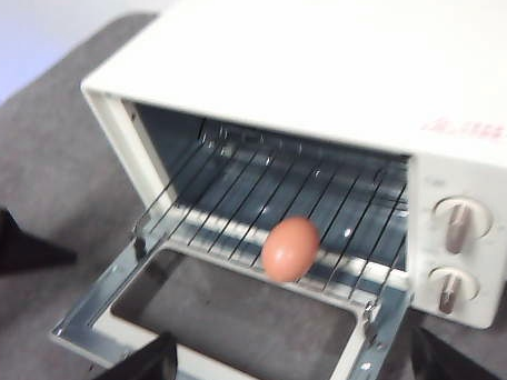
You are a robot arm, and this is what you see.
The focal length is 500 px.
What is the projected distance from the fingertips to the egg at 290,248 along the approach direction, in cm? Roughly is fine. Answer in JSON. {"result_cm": 27}
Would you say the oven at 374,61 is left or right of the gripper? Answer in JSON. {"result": "right"}
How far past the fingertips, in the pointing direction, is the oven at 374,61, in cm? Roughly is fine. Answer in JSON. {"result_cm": 30}
